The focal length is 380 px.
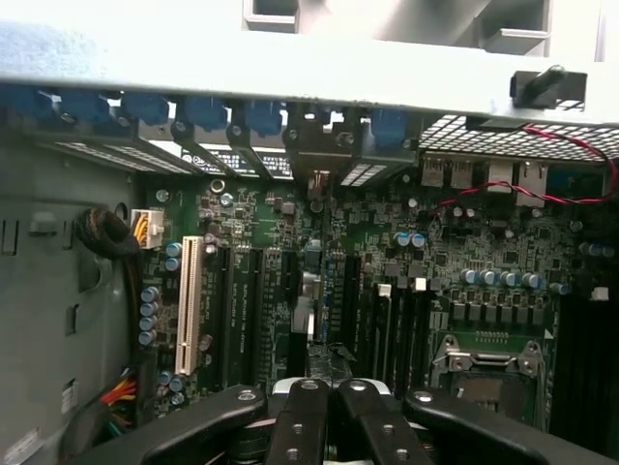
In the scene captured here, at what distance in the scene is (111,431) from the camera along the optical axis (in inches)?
8.25

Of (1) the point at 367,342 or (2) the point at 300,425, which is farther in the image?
(1) the point at 367,342

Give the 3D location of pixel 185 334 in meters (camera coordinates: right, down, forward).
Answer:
(-0.077, 0.061, 0.237)

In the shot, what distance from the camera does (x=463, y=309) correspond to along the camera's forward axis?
0.244 m

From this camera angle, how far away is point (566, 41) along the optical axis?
26.3cm

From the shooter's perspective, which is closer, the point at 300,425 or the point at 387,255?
the point at 300,425

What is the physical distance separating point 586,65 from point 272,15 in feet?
0.582

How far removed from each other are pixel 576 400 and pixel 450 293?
11.2cm

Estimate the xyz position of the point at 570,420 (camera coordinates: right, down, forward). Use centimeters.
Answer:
(17.4, 12.2, 25.0)

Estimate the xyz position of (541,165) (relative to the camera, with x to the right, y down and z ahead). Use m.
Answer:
(0.133, -0.041, 0.216)

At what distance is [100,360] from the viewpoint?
21.6 centimetres

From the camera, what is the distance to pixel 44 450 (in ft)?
0.568

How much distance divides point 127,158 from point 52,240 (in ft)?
0.165

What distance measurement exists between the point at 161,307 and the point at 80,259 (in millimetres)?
68

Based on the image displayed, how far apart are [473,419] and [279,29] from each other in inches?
8.89

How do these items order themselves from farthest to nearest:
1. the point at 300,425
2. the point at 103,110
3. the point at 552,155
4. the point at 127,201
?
the point at 127,201, the point at 552,155, the point at 103,110, the point at 300,425

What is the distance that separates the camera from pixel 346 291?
247 millimetres

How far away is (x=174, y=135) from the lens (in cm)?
13.7

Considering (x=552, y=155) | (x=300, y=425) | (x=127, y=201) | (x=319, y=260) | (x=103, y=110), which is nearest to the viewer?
(x=300, y=425)

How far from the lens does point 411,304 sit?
245mm

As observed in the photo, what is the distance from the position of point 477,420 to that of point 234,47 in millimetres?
108

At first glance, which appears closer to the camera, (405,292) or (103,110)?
(103,110)

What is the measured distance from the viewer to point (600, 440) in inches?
9.85
